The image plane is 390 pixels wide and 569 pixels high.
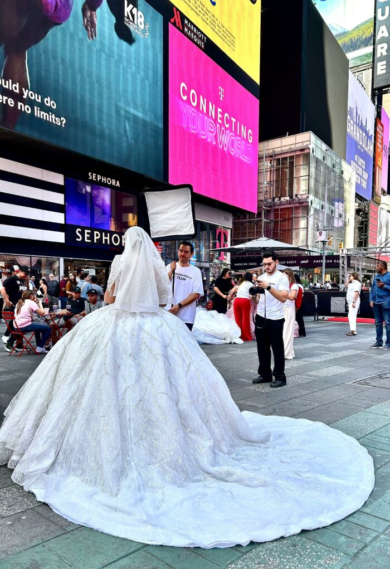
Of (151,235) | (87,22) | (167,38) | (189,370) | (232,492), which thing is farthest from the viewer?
(167,38)

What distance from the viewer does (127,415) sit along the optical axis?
120 inches

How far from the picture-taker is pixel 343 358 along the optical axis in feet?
29.2

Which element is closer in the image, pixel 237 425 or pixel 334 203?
pixel 237 425

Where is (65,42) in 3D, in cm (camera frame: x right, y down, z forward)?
(-559, -1043, 1838)

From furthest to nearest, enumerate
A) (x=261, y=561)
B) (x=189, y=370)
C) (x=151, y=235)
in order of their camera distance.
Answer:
(x=151, y=235) → (x=189, y=370) → (x=261, y=561)

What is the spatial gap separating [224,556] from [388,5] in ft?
197

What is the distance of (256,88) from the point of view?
32.8 metres

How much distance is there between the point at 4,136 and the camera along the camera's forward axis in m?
17.4

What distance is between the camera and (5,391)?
19.0 ft

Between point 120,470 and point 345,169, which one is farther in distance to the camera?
point 345,169

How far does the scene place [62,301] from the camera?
43.2 ft

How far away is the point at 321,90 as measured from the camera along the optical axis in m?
46.1

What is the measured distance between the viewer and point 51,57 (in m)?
17.8

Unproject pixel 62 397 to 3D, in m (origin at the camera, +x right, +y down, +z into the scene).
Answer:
(-0.97, 0.83, 3.13)

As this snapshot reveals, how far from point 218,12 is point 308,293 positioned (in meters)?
21.0

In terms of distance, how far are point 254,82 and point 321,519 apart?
34.6m

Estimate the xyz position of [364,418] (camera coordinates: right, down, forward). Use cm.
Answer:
(187, 148, 470)

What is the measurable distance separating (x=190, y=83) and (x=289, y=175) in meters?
18.6

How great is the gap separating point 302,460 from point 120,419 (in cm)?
151

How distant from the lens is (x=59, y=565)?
7.13 feet

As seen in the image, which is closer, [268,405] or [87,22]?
[268,405]

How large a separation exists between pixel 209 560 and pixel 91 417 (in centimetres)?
124
